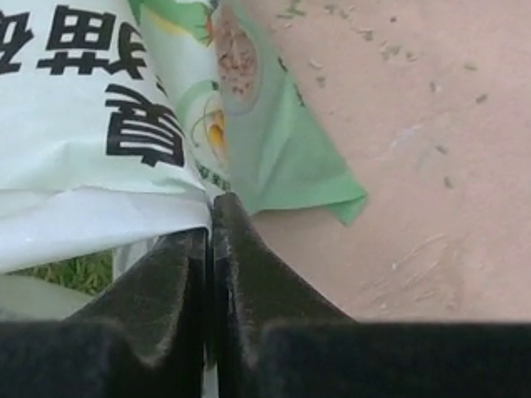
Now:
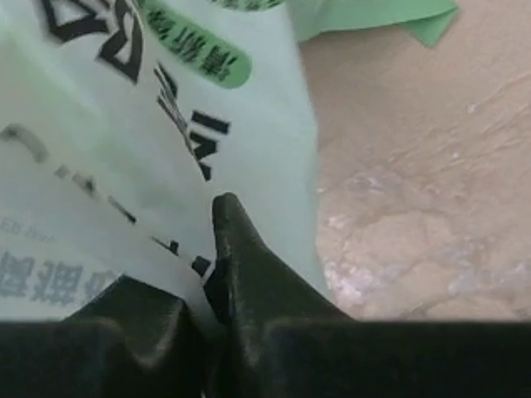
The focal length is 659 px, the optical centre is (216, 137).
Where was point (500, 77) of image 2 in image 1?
[414, 240]
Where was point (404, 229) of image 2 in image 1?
hidden
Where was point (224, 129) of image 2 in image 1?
hidden
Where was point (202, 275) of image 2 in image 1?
on the gripper
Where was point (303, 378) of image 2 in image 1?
on the gripper
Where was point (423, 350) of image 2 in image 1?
on the gripper
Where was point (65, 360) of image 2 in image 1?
on the gripper
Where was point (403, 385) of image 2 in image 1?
on the gripper
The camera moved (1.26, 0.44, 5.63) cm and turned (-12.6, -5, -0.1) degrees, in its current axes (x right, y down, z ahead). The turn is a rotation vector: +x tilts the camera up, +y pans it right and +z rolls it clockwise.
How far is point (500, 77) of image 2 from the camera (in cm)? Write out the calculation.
Same point in image 1: (414, 240)
Lens distortion: small
Corrected for the turn = (414, 240) rotated by (12.6, 5, 0.1) degrees = (476, 95)
Parallax in x = 476 - 500 = -24 px
Pixels from centre = 476 - 216 = 260 px
Depth = (focal length · move right - pixels from centre · move ahead) / parallax = (659 · 1.26 - 260 · 5.63) / (-24) = (830.34 - 1463.8) / (-24) = -633.46 / (-24) = 26.4 cm
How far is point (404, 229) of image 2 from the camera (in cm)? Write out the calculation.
Same point in image 1: hidden, so can't triangulate
Depth ≈ 27.7 cm
